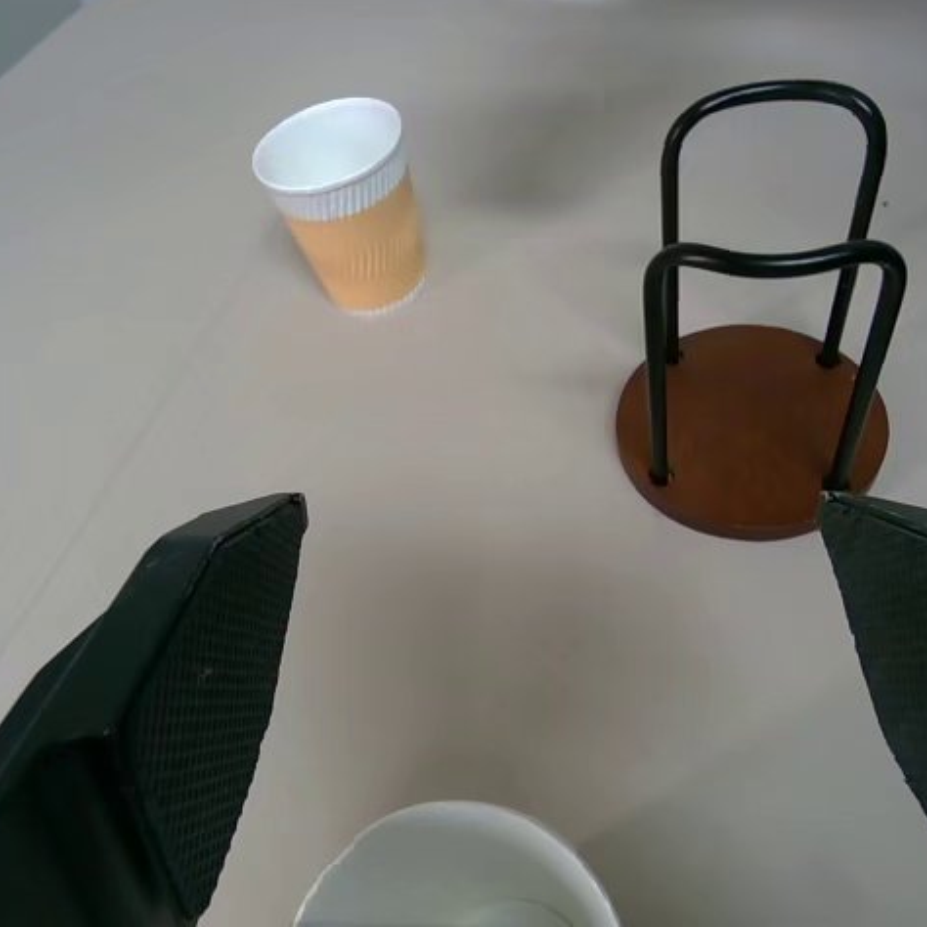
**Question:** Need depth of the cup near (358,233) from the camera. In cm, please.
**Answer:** 35.9

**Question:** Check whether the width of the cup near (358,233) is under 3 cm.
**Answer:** no

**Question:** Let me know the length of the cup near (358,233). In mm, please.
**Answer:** 103

